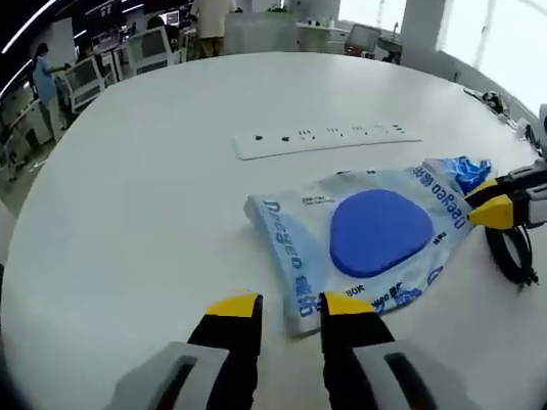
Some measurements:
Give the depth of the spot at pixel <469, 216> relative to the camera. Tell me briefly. From where the picture was taken, the spot at pixel <469, 216> is about 14.0 cm away.
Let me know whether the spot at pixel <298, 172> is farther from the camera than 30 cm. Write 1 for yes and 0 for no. 0
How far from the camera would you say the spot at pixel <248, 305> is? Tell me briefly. The spot at pixel <248, 305> has a depth from the camera of 9.8 cm.
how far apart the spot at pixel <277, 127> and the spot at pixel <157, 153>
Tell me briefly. Between the spot at pixel <277, 127> and the spot at pixel <157, 153>, the distance is 16.5 cm.
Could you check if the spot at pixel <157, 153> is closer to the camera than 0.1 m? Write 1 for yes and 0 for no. 0
